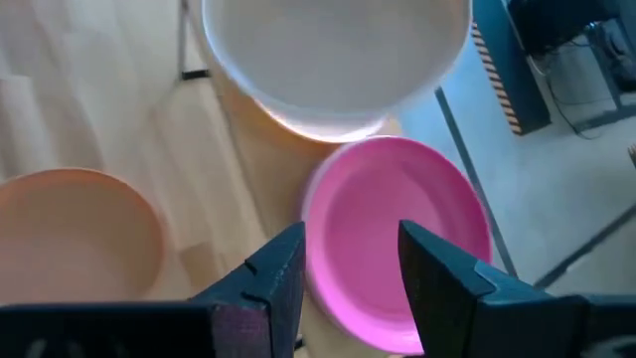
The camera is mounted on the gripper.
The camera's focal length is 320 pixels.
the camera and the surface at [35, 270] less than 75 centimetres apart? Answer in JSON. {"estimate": true}
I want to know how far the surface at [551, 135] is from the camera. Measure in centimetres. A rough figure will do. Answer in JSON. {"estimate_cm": 228}
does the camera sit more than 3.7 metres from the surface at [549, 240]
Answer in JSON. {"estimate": false}
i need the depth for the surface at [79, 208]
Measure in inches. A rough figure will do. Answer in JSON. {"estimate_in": 14}
